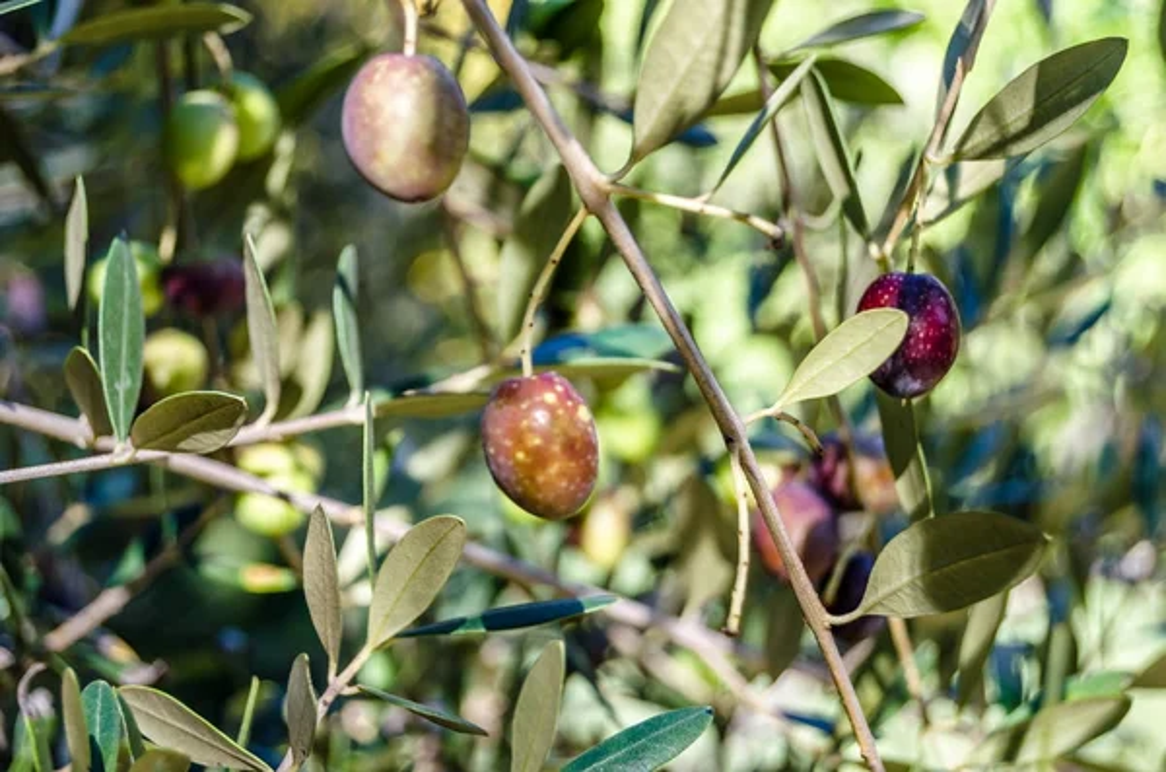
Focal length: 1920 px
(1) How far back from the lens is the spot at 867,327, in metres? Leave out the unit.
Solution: 0.278
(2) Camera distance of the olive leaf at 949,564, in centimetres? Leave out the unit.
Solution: 28.4
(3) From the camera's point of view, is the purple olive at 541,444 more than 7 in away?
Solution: yep
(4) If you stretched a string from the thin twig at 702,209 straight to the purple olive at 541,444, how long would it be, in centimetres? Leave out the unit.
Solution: 4.9
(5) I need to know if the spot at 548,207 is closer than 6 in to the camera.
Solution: nope
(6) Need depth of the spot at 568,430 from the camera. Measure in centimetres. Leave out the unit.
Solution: 30.6
